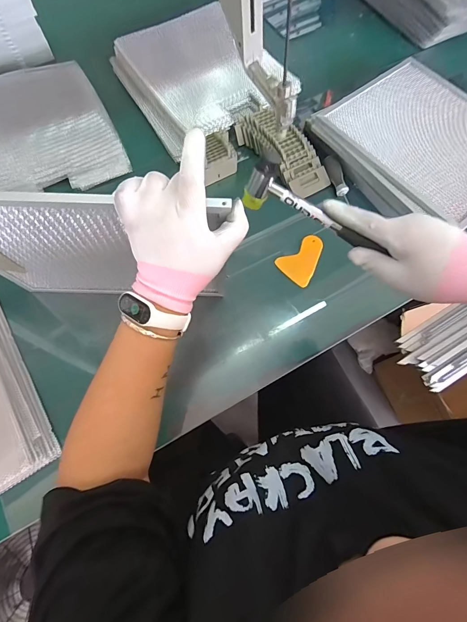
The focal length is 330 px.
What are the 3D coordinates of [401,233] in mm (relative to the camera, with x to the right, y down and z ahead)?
(155, -72, 309)

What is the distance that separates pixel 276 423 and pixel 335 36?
1.022 m

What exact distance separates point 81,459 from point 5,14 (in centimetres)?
88.2

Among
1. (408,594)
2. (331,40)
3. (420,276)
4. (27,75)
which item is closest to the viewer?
(408,594)

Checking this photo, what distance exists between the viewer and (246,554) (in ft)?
0.801

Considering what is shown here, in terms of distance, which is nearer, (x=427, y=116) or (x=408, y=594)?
(x=408, y=594)

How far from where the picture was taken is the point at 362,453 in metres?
0.297

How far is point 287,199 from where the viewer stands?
350 mm

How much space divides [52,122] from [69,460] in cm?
64.5

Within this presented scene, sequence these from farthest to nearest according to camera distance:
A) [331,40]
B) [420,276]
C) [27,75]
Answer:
[331,40] > [27,75] > [420,276]

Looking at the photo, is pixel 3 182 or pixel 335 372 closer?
pixel 3 182

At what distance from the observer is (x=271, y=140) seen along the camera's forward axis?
0.652m

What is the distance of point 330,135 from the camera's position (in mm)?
638

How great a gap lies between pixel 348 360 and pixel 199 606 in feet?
3.727

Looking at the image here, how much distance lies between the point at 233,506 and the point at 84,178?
0.594 meters

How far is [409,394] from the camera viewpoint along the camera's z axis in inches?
39.37

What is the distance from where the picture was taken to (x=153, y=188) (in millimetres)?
283

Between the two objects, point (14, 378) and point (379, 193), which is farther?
point (379, 193)

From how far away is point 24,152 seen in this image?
596 mm

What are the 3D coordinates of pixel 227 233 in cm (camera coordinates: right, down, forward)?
(-0.6, -7.5, 31.5)

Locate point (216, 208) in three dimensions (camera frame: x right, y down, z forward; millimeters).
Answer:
(-17, -97, 306)

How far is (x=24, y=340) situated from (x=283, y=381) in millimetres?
674

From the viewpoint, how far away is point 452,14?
28.95 inches
